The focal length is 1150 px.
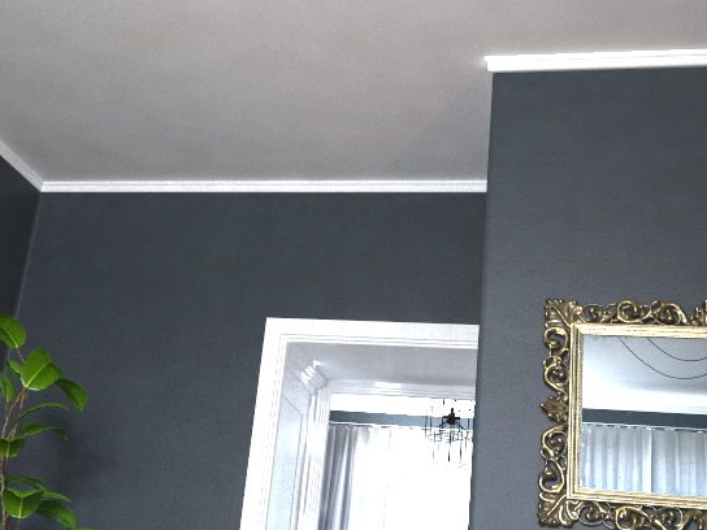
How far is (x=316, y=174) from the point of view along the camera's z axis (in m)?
5.65

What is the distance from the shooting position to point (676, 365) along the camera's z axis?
3.92 meters

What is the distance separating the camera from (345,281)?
5.52m

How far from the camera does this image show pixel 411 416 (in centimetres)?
1015

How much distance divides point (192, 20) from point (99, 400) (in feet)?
6.86

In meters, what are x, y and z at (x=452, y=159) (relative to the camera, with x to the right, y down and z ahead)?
(0.46, -0.49, 5.35)

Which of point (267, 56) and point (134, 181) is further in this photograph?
point (134, 181)

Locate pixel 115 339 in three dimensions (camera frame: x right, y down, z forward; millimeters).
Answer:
(-1183, 372, 5663)

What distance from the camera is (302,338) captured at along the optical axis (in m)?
5.44

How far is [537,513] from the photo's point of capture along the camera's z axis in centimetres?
383

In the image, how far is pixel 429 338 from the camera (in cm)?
530

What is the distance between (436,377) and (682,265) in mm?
2184

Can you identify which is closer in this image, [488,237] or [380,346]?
[488,237]

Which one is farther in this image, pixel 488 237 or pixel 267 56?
pixel 267 56

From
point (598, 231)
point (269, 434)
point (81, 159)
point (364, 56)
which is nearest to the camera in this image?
point (598, 231)

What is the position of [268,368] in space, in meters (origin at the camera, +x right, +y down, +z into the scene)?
(-0.40, 0.48, 5.40)

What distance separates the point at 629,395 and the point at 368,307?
177cm

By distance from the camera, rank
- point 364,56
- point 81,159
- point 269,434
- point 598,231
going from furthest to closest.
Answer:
point 81,159, point 269,434, point 364,56, point 598,231

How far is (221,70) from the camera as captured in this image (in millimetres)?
4737

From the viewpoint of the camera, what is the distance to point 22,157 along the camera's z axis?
5.78m

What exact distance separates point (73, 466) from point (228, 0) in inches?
97.4

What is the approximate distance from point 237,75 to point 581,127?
4.68 feet

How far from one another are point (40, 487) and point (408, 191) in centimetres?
220
